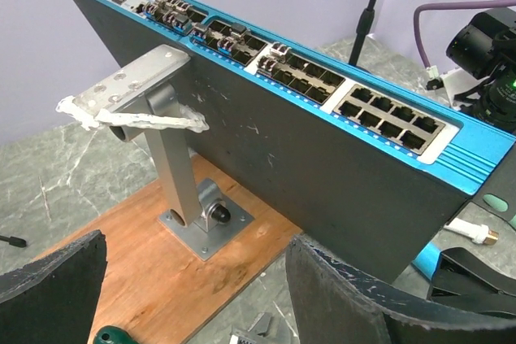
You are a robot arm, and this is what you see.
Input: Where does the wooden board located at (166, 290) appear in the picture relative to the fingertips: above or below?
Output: Below
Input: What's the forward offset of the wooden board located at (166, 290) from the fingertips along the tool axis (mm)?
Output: 105 mm
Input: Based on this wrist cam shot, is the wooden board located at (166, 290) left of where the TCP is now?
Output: Yes
